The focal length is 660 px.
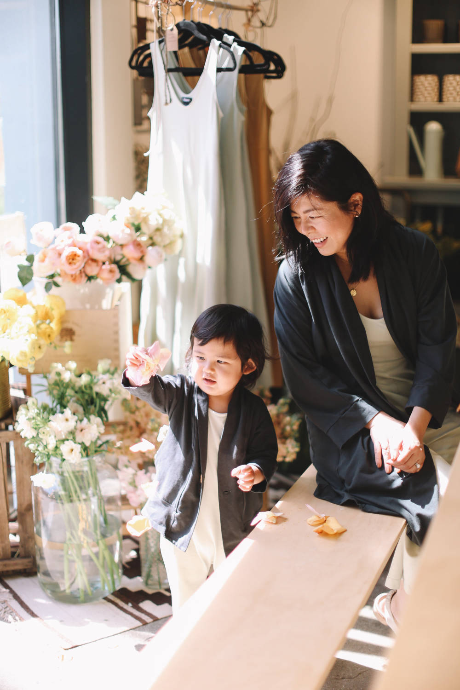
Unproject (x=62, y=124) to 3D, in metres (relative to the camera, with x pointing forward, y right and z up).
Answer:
(2.37, -0.60, 0.79)

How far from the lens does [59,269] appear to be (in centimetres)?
189

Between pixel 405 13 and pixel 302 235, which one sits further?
pixel 405 13

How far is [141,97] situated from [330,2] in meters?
1.15

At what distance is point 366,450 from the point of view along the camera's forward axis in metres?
1.55

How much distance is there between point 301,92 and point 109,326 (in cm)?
177

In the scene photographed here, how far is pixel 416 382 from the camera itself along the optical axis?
159cm

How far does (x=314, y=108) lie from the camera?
3143 mm

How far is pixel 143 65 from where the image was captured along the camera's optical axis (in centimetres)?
240

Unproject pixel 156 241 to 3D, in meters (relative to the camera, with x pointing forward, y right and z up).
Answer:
(1.99, -0.22, 0.31)

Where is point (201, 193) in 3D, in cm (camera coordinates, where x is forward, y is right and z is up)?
(212, -9, 49)

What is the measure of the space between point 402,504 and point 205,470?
466 millimetres

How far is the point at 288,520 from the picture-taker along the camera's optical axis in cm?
148

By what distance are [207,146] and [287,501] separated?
1.14m

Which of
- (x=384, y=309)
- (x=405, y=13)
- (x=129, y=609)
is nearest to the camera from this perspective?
(x=384, y=309)

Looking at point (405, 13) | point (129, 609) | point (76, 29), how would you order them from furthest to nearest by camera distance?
point (405, 13), point (76, 29), point (129, 609)

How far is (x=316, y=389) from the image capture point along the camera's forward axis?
161 centimetres

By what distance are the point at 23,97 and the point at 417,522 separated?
1885 mm

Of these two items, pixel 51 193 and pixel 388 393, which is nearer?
pixel 388 393

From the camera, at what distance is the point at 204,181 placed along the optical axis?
6.93 feet

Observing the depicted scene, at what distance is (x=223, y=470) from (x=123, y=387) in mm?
309

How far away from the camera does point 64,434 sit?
1.80 meters

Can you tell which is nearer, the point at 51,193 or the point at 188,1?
the point at 188,1
